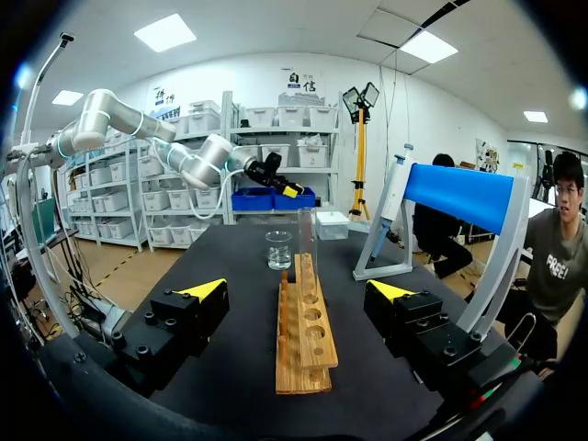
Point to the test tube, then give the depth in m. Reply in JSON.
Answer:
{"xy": [307, 243], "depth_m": 0.214}

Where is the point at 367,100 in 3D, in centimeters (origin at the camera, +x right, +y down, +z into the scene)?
(67.4, -110.8, 154.8)

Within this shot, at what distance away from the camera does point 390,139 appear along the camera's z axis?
94.01 inches

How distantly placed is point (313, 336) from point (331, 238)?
1.590ft

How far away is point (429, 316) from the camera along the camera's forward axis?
0.204 ft

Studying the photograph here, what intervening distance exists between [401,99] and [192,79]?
10.099ft

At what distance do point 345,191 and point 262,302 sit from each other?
91.22 inches

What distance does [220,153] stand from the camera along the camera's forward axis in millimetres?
553

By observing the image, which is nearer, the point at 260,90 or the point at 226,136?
the point at 226,136

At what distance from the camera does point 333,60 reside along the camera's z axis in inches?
79.52

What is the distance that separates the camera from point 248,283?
40.5cm

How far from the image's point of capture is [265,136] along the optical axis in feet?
6.95

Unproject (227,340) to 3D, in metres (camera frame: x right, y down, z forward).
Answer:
(-0.111, 0.197, 0.245)

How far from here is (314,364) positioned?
0.14 meters

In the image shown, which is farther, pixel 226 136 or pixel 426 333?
pixel 226 136

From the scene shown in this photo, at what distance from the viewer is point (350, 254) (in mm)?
545

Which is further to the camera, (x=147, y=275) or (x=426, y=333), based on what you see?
(x=147, y=275)

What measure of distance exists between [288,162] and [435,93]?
9.494 feet
